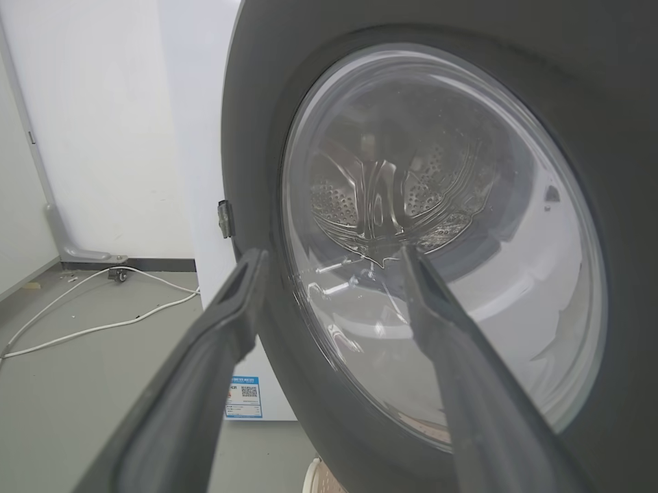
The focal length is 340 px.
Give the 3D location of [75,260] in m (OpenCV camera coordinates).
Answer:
(-0.854, 0.047, 1.148)

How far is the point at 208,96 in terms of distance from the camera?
15.34 inches

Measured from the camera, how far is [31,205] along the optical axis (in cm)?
102.9

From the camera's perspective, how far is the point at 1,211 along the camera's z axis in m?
0.93

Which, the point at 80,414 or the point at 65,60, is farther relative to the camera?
the point at 65,60

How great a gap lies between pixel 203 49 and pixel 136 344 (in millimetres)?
785

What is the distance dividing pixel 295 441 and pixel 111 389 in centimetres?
43.3

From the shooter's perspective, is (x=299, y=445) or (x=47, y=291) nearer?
(x=299, y=445)

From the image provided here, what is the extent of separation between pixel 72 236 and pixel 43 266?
12.5 cm

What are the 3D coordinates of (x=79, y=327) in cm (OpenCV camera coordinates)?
(-68.5, 22.3, 93.9)

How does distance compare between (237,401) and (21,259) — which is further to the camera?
(21,259)

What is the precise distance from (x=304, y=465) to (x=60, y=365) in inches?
25.32

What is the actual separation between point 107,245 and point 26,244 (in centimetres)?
21.3

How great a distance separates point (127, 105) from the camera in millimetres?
956

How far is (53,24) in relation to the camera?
2.833 feet

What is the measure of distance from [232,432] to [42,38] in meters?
1.11

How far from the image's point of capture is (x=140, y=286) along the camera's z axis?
1.12 m

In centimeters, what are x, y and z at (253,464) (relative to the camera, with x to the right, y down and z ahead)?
(-13.6, 39.0, 61.2)

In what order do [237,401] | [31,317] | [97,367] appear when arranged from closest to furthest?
[237,401] → [97,367] → [31,317]

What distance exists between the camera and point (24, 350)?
2.811ft

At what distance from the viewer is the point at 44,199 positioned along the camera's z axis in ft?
3.53

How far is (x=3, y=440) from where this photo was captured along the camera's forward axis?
642mm

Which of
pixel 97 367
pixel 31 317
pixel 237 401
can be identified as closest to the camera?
pixel 237 401
